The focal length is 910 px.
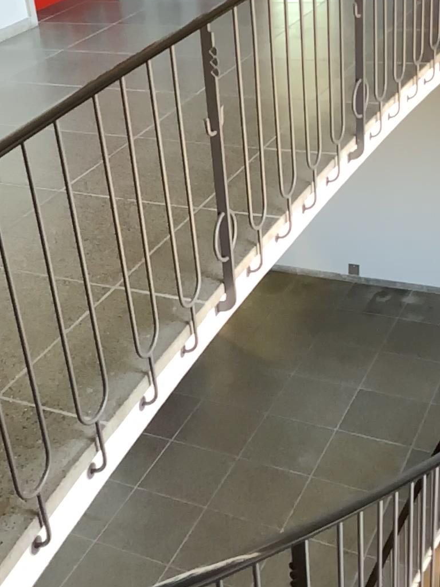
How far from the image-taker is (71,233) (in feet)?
7.18

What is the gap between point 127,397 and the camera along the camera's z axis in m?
2.67

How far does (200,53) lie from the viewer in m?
2.73

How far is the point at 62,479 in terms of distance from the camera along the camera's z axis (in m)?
2.40

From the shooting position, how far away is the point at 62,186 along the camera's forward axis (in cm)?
224

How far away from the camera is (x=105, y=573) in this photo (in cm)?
264

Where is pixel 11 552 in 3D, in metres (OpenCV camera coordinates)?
(-0.49, 0.60, 2.12)

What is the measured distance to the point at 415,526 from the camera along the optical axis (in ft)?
10.7

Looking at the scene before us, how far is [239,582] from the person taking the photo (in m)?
2.04

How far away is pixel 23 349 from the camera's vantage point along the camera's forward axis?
2.80 m
